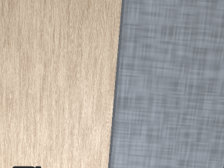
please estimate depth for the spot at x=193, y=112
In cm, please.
roughly 13.0 cm

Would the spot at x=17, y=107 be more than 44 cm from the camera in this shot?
yes

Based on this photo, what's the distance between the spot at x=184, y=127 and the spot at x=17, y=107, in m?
roughly 0.928 m

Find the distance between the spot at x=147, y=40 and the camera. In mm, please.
roughly 123 mm

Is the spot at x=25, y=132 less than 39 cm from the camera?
no

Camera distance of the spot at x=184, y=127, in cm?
roughly 13.2 cm

